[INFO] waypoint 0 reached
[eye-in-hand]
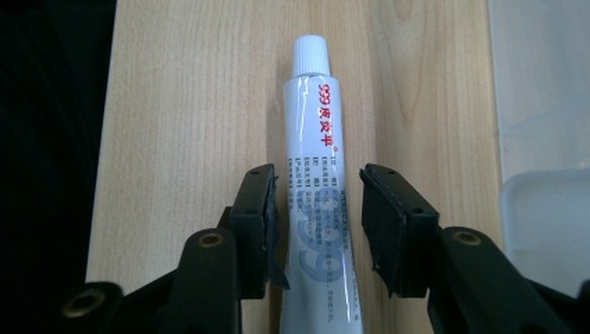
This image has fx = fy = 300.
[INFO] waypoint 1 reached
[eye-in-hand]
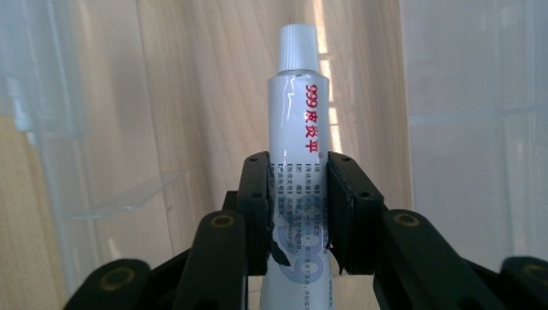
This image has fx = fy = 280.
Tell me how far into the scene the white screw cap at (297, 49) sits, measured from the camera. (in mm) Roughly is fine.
103 mm.
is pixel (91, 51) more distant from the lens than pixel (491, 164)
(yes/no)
No.
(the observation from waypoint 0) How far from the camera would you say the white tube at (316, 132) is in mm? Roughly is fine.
104 mm.
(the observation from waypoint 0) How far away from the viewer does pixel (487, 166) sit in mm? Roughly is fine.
126 mm.
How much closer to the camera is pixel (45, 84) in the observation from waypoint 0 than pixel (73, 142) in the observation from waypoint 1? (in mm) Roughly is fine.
54 mm.
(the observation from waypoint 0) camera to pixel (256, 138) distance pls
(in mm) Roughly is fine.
123 mm.
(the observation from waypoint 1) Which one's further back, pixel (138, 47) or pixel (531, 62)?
Pixel (531, 62).
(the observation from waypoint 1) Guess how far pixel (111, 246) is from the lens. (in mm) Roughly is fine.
188 mm.
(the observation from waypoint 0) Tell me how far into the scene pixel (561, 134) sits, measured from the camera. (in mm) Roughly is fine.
129 mm.
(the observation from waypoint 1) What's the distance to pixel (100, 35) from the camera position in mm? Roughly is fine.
176 mm.
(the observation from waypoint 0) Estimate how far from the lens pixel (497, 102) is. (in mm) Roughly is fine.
130 mm.
